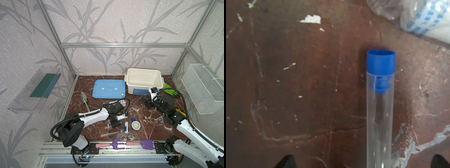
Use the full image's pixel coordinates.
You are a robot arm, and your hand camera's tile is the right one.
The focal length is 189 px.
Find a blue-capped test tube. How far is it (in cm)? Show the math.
Location: (379, 124)
Edges: (367, 138), (391, 139)
Span in the image = sqrt((391 - 367)^2 + (139 - 138)^2) = 24 px
Real span ≈ 1.6 cm
Depth = focal length * real span / span in the image = 189 * 1.6 / 24 = 12.6 cm
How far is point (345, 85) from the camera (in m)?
0.113
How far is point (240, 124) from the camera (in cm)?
11.8
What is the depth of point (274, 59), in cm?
10.9
